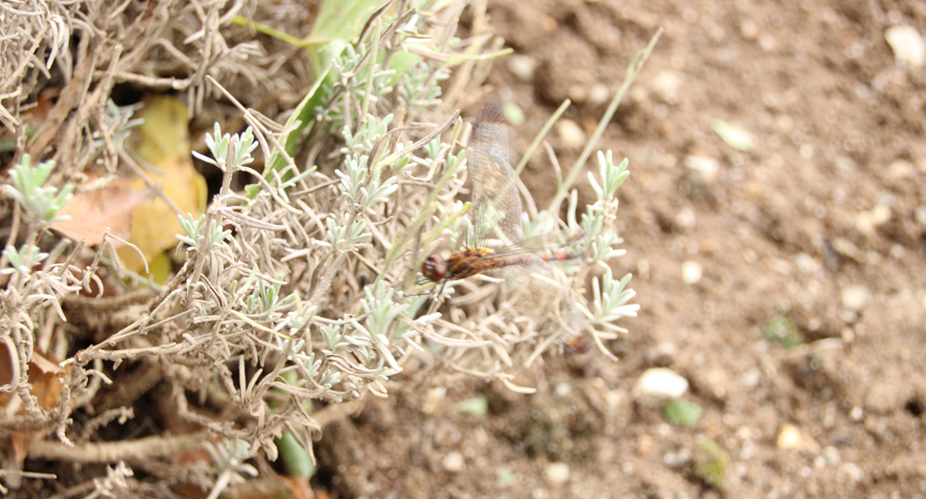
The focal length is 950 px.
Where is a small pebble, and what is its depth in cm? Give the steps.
Pixel: (659, 386)
Opposite edges: (632, 391), (687, 381)
Size in pixels = √((687 − 632)² + (391 − 381)²) = 56 px
Physical size ≈ 1.6 cm
Depth = focal length × physical size ÷ size in pixels = 950 × 1.6 ÷ 56 = 27.1 cm
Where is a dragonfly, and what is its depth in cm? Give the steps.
Pixel: (510, 228)
Opposite edges: (473, 123), (580, 352)
Size in pixels = √((580 − 473)² + (352 − 123)²) = 253 px
Physical size ≈ 5.3 cm
Depth = focal length × physical size ÷ size in pixels = 950 × 5.3 ÷ 253 = 19.9 cm
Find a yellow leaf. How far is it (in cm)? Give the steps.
Pixel: (170, 176)
Opposite edges: (141, 272), (174, 100)
Size in pixels = √((174 − 141)² + (272 − 100)²) = 175 px
Physical size ≈ 3.8 cm
Depth = focal length × physical size ÷ size in pixels = 950 × 3.8 ÷ 175 = 20.6 cm
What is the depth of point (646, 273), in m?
0.28
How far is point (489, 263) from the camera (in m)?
0.19
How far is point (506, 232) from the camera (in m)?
0.20
